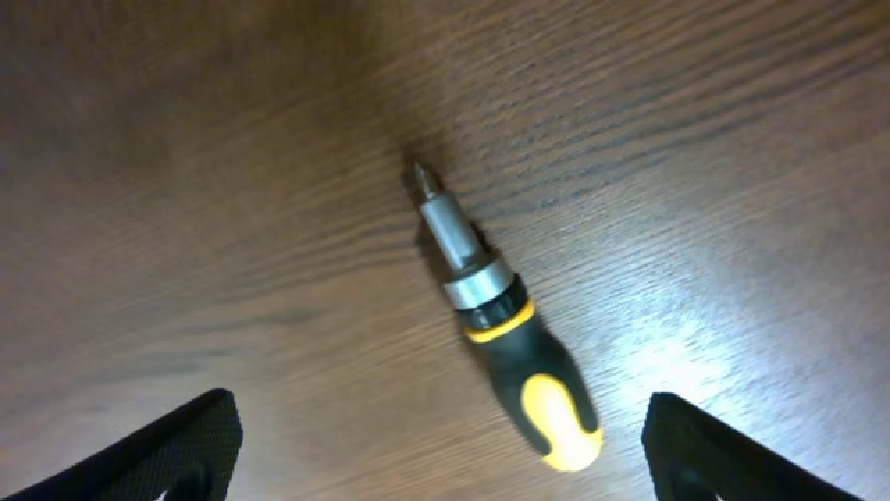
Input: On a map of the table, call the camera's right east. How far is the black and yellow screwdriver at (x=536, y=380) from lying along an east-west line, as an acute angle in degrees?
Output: ~58 deg.
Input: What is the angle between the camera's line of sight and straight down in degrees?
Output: ~18 deg.
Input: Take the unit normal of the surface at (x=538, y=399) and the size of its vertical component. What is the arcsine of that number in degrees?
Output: ~87 deg.
